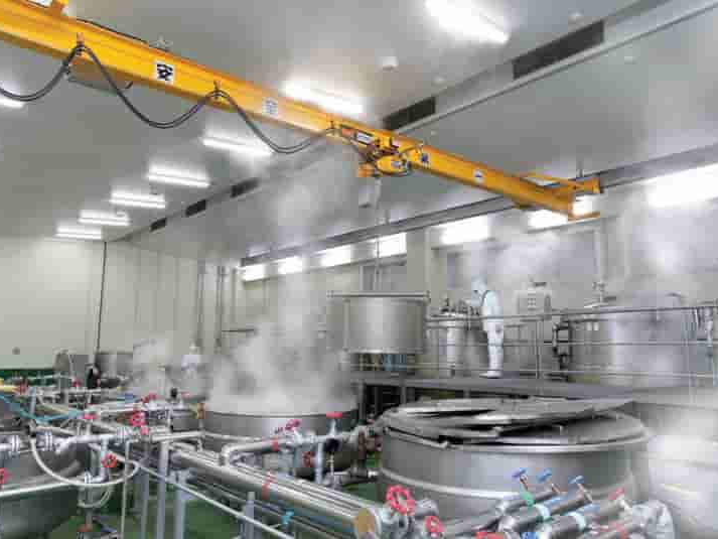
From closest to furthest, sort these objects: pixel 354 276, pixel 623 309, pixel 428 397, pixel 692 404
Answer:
pixel 692 404 → pixel 623 309 → pixel 428 397 → pixel 354 276

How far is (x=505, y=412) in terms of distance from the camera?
86.5 inches

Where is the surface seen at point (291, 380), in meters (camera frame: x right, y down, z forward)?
(-0.58, 0.96, 4.44)

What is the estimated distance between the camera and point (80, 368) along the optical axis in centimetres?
934

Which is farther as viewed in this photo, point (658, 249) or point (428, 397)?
point (658, 249)

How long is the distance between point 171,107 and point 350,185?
8.79 ft

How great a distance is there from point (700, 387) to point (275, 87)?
492cm

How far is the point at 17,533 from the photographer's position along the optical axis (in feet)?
8.67

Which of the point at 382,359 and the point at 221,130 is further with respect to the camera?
the point at 382,359

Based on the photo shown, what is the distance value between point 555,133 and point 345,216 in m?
4.16

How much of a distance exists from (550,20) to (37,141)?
5654mm

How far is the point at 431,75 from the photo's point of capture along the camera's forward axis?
452cm

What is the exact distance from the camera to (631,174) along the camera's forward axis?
6.36 m

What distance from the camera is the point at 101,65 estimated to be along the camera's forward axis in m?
3.26

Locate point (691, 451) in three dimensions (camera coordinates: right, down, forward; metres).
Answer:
(1.54, 0.85, 2.33)

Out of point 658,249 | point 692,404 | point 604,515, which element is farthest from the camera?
point 658,249

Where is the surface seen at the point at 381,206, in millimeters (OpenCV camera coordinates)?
(368, -1044, 8399)

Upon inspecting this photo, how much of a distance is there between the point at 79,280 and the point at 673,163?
11.5 metres

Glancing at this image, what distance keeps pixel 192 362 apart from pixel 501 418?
6.27m

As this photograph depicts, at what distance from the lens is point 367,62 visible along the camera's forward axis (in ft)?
14.3

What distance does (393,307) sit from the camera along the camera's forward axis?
446 centimetres

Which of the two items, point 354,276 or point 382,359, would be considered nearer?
point 382,359

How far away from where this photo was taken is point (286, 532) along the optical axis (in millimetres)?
2110
